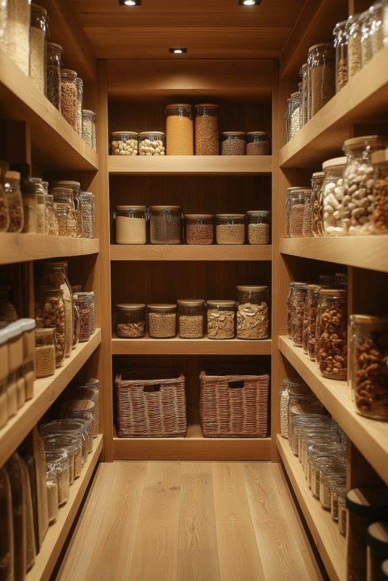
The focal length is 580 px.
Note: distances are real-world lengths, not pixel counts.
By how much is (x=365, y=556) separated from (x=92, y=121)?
7.11 ft

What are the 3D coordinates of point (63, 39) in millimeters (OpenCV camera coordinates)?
(-529, -1018, 2343)

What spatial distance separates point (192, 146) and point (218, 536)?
6.10 feet

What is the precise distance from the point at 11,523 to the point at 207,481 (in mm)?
1459

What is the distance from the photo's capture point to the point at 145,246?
2.95m

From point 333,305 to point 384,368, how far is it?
47 cm

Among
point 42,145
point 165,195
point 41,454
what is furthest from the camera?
point 165,195

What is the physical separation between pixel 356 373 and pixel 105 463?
1.83 m

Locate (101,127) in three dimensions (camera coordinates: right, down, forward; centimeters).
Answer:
(-46, -82, 289)

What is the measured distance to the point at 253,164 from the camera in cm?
293

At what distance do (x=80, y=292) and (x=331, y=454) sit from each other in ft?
4.38

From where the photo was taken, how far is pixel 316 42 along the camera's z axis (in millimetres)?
2407

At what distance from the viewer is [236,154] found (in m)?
2.97

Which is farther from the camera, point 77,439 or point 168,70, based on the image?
point 168,70

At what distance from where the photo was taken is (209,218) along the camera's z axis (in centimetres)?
300

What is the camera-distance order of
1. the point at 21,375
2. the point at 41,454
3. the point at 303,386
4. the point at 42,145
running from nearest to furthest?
the point at 21,375
the point at 41,454
the point at 42,145
the point at 303,386

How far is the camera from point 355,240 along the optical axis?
142 cm

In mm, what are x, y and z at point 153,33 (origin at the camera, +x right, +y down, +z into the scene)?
(-177, -1123, 2523)

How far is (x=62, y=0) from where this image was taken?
2096 mm

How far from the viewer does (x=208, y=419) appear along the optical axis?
3.02 metres

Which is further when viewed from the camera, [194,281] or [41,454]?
[194,281]

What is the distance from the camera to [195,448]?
3009mm
